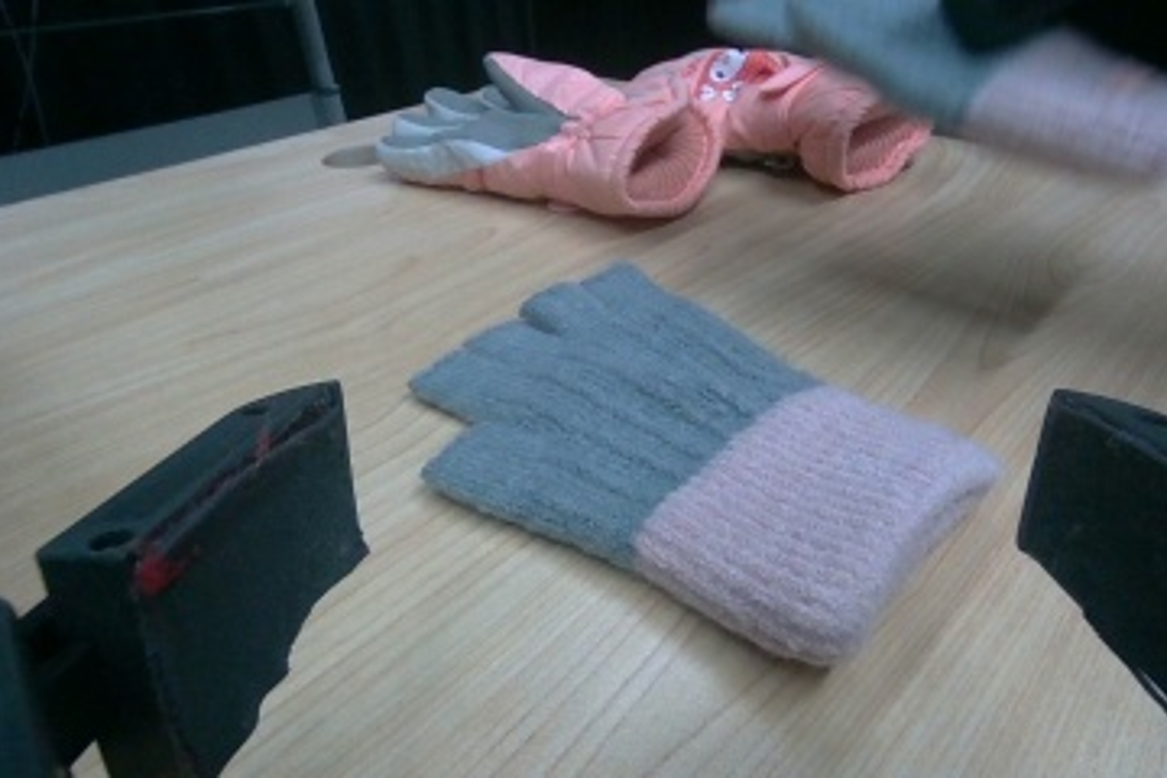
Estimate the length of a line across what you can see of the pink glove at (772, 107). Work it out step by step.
Real size ~ 16.7 cm
Edges: (647, 68), (913, 151)
Size in pixels = sqrt((913 - 647)**2 + (151 - 68)**2) = 279 px
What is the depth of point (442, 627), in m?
0.155
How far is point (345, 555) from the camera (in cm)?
9.1
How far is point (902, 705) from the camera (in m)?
0.137
